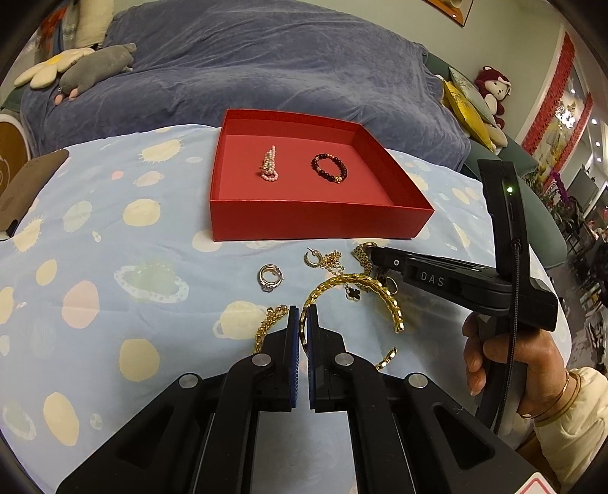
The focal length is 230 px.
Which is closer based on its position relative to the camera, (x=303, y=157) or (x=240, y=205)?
(x=240, y=205)

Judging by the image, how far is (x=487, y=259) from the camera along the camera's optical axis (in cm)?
31.5

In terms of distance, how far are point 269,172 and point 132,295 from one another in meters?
0.215

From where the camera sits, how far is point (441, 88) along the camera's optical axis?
41.81 inches

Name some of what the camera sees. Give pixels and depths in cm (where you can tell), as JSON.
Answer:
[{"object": "wide gold bangle", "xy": [354, 279]}, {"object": "red box", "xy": [319, 222], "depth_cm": 22.1}, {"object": "pearl bracelet", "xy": [269, 163]}]

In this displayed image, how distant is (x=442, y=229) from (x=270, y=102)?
0.692 metres

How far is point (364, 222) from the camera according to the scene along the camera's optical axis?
0.235m

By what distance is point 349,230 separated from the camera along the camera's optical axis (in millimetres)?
240

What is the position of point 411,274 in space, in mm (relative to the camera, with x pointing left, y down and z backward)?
(-73, 13, -151)

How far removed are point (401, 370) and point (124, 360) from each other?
0.221 m

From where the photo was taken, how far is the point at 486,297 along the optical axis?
10.4 centimetres

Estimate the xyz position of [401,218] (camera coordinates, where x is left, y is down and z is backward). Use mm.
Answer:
(-104, -41, -240)

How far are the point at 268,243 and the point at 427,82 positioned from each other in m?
1.634

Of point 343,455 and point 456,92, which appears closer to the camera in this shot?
point 343,455

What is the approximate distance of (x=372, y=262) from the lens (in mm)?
240

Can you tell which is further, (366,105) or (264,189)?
(366,105)

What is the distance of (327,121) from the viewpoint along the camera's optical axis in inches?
14.34

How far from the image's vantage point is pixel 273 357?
0.284 feet
